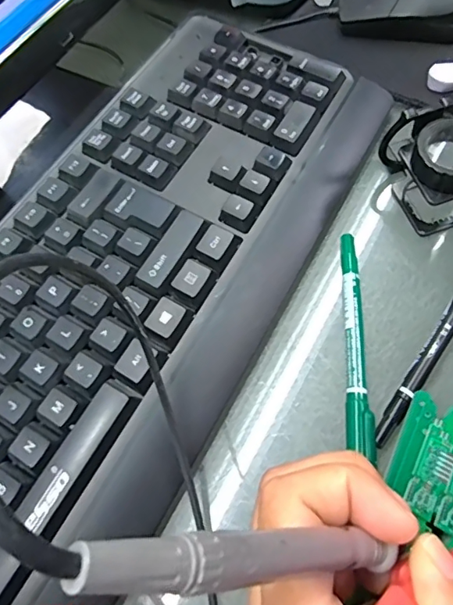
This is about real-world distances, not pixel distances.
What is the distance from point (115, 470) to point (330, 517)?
11.6 cm

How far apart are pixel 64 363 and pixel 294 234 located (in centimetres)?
13.7

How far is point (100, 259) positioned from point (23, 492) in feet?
0.362

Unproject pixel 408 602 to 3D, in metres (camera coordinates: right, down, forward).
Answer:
(0.049, 0.079, 0.139)

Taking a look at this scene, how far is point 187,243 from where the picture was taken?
0.259 metres

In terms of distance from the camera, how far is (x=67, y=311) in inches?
9.90

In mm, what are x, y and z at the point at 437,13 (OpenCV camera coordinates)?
(149, -204, 307)

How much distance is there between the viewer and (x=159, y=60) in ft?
1.039

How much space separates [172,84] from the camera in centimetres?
29.8

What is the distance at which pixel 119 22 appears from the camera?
42.6cm

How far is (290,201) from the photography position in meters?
0.271

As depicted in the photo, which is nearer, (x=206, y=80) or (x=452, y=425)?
(x=452, y=425)

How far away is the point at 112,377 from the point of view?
0.784ft

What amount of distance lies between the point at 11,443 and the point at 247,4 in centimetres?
34.6

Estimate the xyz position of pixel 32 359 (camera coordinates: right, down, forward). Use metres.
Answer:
(-0.093, 0.025, 0.244)

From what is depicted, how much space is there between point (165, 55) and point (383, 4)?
0.162m

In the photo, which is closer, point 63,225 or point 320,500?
point 320,500

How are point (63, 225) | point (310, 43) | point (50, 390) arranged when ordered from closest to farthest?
1. point (50, 390)
2. point (63, 225)
3. point (310, 43)

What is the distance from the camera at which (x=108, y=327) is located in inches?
9.76

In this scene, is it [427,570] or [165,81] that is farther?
[165,81]

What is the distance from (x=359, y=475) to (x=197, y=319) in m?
0.122

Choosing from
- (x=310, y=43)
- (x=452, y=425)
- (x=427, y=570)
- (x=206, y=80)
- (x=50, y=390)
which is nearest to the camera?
(x=427, y=570)

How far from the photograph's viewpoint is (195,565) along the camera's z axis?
0.092 meters
